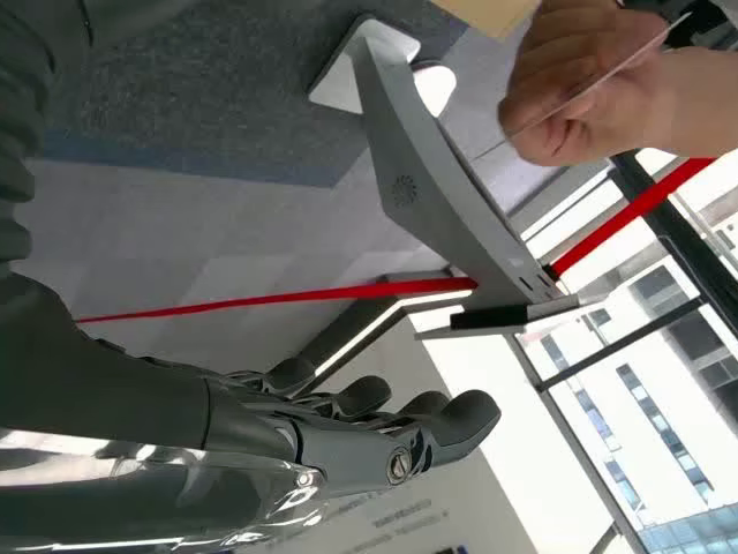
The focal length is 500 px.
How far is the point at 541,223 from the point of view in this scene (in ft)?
11.985

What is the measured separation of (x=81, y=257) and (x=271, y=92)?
97.4 cm

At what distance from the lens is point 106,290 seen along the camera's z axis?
2112 mm

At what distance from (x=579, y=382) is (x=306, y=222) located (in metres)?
2.458

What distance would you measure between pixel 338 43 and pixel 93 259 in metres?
1.225

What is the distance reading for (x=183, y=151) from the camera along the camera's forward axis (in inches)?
64.63

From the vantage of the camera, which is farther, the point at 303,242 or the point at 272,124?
the point at 303,242

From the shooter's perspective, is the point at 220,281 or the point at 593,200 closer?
the point at 220,281

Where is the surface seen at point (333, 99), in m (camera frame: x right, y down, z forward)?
(-0.120, -0.602, 1.695)

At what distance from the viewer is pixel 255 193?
200.9 centimetres

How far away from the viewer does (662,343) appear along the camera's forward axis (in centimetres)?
326.7

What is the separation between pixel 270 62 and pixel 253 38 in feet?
0.352

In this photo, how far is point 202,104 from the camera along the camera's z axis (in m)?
1.507

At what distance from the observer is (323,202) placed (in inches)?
91.48

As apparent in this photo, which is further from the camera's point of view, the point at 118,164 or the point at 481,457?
the point at 481,457

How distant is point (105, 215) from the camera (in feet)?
5.676

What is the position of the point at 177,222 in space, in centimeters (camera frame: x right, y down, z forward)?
(-75.5, -21.5, 194.6)
